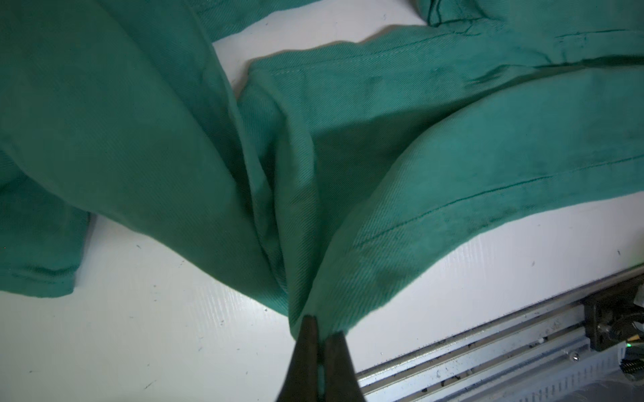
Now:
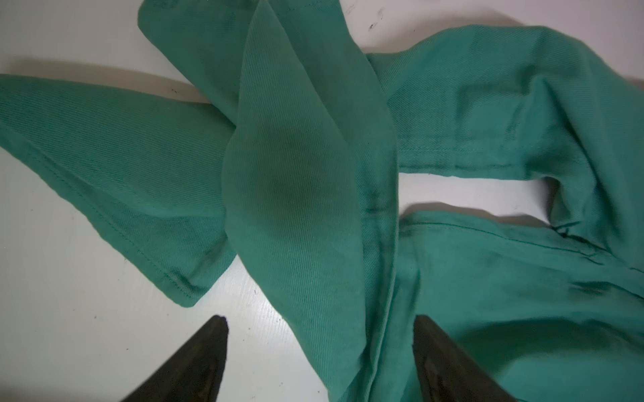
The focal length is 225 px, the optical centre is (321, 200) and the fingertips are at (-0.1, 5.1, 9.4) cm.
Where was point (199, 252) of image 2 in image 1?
[43, 234]
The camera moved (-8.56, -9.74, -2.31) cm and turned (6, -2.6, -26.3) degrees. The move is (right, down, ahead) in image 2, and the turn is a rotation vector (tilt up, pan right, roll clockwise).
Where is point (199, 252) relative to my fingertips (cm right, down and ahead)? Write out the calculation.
Match in image 1: (43, 234)
Lens distortion: small
Corrected for the turn = (43, 234) rotated by (-6, 2.6, 26.3) degrees = (77, 137)
Shift in x = 77 - 199 = -122 px
Pixels from centre = 77 - 321 = -244 px
Depth = (focal length * move right - pixels from centre * move ahead) / shift = (225 * (-8.56) - (-244) * (-2.31)) / (-122) = (-1926 - 563.64) / (-122) = -2489.64 / (-122) = 20.4 cm
Right of the camera ≈ -11.0 cm
Down from the camera ≈ 4.4 cm
From the fingertips = (right, down, depth) - fingertips = (-11.0, 4.4, 20.4) - (-0.1, 5.1, 9.4) = (-10.9, -0.7, 11.0) cm
Between the fingers? no
